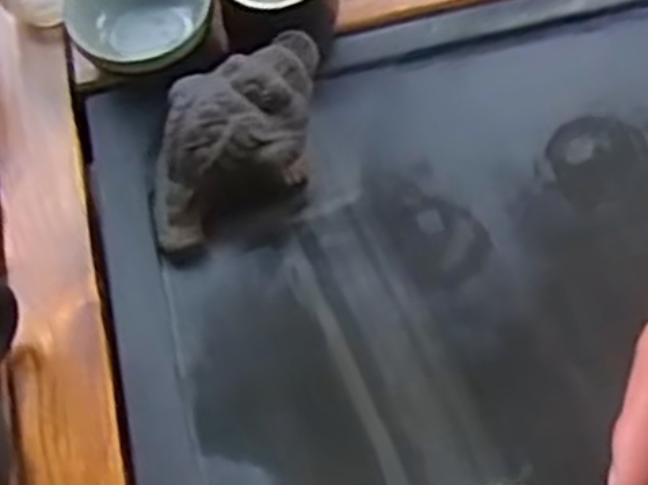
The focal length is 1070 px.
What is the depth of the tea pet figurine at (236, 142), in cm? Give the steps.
Opposite edges: (307, 34), (165, 253)
Real size ≈ 10.9 cm
Apparent size = √((307 − 165)² + (253 − 34)²) = 261 px
Distance from the camera = focal length × real size ÷ apparent size = 1070 × 10.9 ÷ 261 = 44.7 cm
